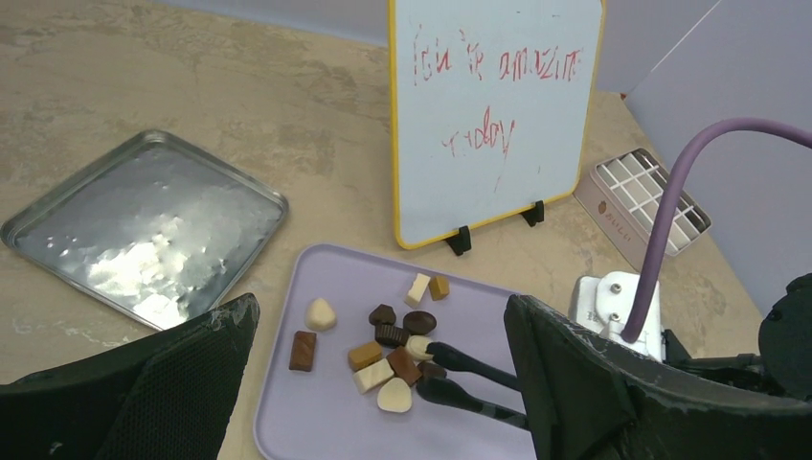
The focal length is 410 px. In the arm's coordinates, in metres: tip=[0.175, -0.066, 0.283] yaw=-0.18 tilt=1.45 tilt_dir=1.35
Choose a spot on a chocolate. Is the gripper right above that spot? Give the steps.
Chocolate: pixel (418, 321)
Where the gripper would land: (297, 432)
Offset right in the image ≈ 0.108 m
Offset up in the image ≈ 0.113 m
Image right, in the arm's axes = (cos(yaw), sin(yaw)) = (cos(-0.18), sin(-0.18)) = (0.984, -0.179)
Image up, in the arm's axes = (-sin(yaw), cos(yaw)) = (0.179, 0.984)
Move = offset right · image right + offset up · image up = 0.108 · (0.984, -0.179) + 0.113 · (0.179, 0.984) = (0.126, 0.092) m
Target = tip + move = (0.175, -0.066) + (0.126, 0.092) = (0.301, 0.026) m
Distance to move = √(0.126² + 0.092²) = 0.156 m
Lined up (within 0.02 m)? 0.156 ≥ 0.02, so no
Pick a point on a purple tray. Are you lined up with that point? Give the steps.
Purple tray: pixel (320, 422)
Where the gripper would land: (297, 432)
Offset right in the image ≈ 0.019 m
Offset up in the image ≈ 0.009 m
Image right, in the arm's axes = (cos(yaw), sin(yaw)) = (cos(-0.18), sin(-0.18)) = (0.984, -0.179)
Image up, in the arm's axes = (-sin(yaw), cos(yaw)) = (0.179, 0.984)
Move = offset right · image right + offset up · image up = 0.019 · (0.984, -0.179) + 0.009 · (0.179, 0.984) = (0.020, 0.005) m
Target = tip + move = (0.175, -0.066) + (0.020, 0.005) = (0.195, -0.061) m
Distance to move = √(0.020² + 0.005²) = 0.021 m
Lined up (within 0.02 m)? 0.021 ≥ 0.02, so no
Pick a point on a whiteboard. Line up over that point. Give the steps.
Whiteboard: pixel (491, 59)
Where the gripper would land: (297, 432)
Offset right in the image ≈ 0.133 m
Offset up in the image ≈ 0.358 m
Image right, in the arm's axes = (cos(yaw), sin(yaw)) = (cos(-0.18), sin(-0.18)) = (0.984, -0.179)
Image up, in the arm's axes = (-sin(yaw), cos(yaw)) = (0.179, 0.984)
Move = offset right · image right + offset up · image up = 0.133 · (0.984, -0.179) + 0.358 · (0.179, 0.984) = (0.195, 0.328) m
Target = tip + move = (0.175, -0.066) + (0.195, 0.328) = (0.370, 0.262) m
Distance to move = √(0.195² + 0.328²) = 0.382 m
Lined up already (within 0.02 m)? 0.382 ≥ 0.02, so no
